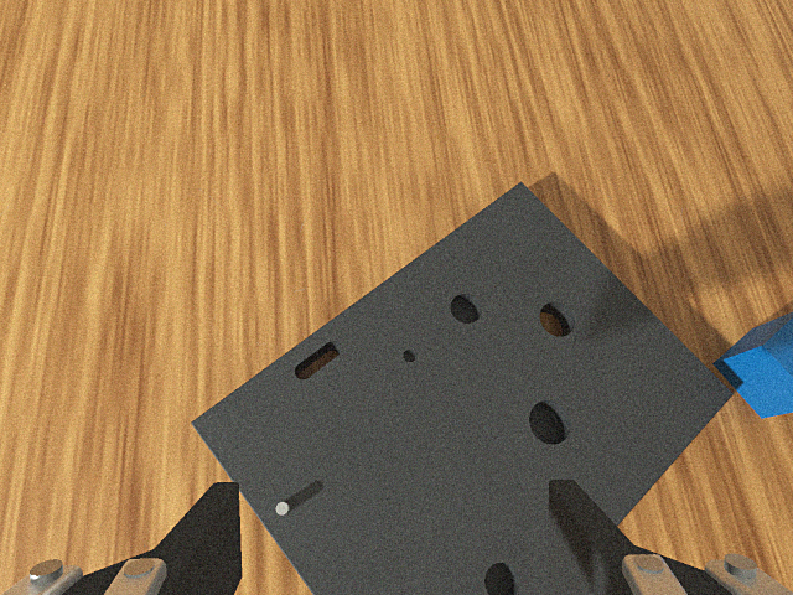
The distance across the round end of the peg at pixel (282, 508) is 0.5 cm.
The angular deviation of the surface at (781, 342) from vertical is 90°.
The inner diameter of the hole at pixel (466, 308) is 1.5 cm.
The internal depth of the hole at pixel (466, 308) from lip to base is 0.9 cm.
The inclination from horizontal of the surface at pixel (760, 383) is 90°.
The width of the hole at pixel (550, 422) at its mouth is 1.9 cm.
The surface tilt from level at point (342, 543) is 0°.
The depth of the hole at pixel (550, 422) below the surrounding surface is 1.3 cm.
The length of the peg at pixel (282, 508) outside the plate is 0.8 cm.
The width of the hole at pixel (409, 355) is 0.6 cm.
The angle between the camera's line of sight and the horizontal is 67°.
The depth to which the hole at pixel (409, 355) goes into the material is 0.4 cm.
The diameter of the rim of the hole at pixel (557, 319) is 1.7 cm.
